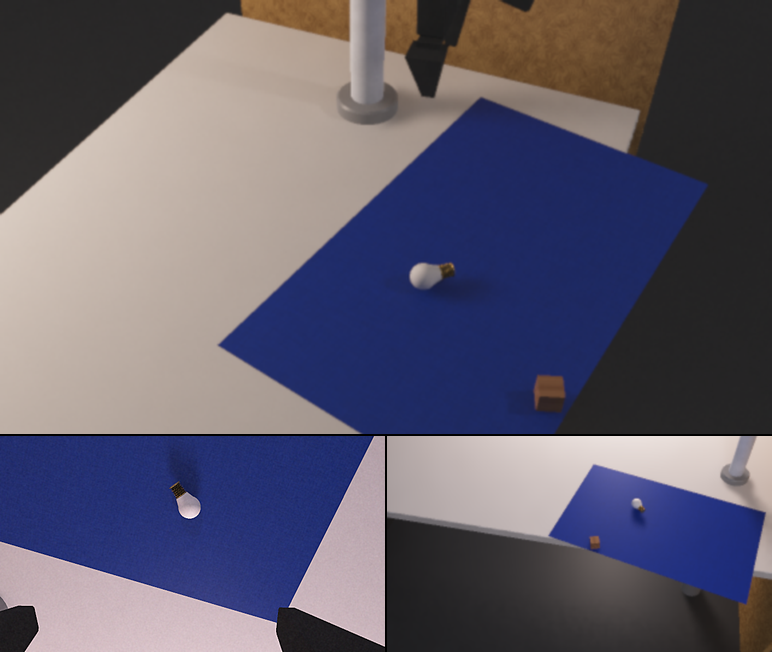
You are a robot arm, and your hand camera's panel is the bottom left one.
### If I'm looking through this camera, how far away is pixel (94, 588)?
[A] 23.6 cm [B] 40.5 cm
[B] 40.5 cm

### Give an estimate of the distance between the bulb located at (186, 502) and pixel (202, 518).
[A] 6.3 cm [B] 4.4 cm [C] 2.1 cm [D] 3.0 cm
[B] 4.4 cm

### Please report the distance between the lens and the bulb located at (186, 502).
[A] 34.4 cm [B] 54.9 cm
[A] 34.4 cm

